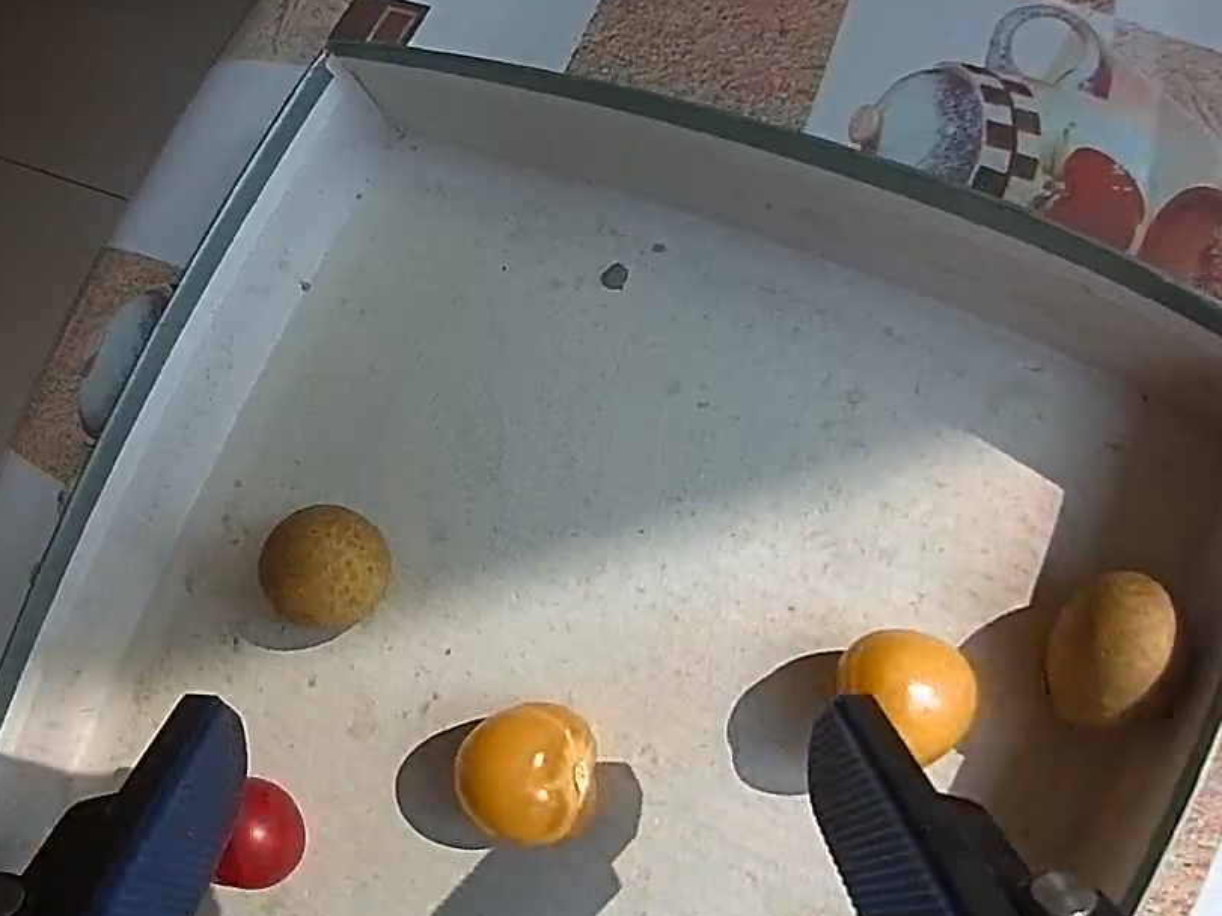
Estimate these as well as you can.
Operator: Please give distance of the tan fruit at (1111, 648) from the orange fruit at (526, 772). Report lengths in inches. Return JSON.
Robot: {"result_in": 3.8}
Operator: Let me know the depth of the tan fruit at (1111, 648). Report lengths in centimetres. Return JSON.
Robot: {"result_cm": 11.9}
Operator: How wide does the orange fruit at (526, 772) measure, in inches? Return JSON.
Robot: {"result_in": 0.9}
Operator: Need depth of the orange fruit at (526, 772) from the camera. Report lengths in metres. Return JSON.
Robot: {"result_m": 0.146}
